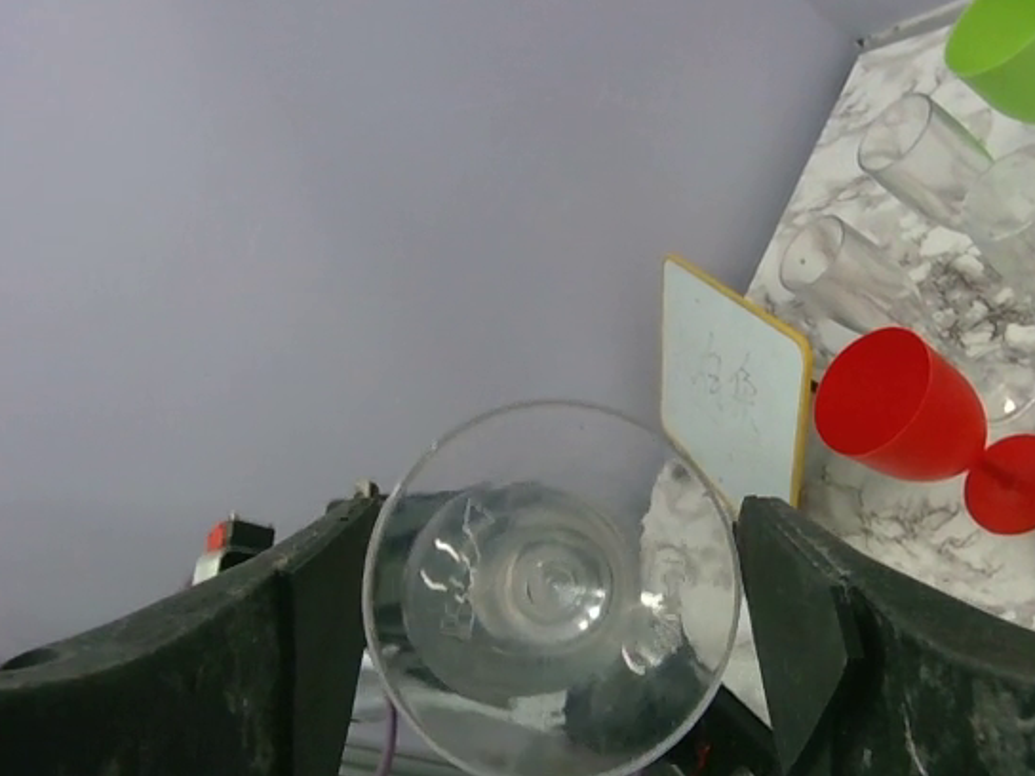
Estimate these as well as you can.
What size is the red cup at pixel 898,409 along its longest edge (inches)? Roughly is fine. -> 4 in
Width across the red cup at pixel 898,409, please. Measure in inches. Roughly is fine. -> 3 in
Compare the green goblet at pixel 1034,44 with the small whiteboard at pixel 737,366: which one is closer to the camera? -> The green goblet
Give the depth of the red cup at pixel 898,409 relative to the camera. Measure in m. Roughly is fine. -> 0.44 m
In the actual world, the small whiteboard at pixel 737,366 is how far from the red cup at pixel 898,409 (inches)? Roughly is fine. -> 9 in
